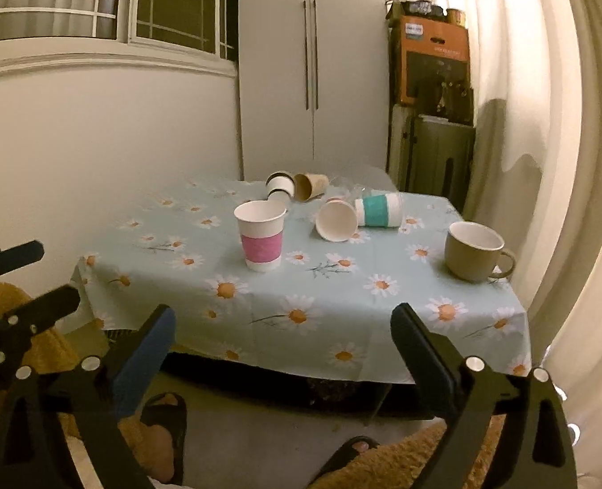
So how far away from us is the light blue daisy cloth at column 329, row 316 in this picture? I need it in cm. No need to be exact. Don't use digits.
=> thirty-five centimetres
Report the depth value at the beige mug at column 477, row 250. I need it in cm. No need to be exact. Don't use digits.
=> thirty-four centimetres
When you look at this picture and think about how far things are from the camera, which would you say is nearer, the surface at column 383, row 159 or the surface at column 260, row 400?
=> the surface at column 260, row 400
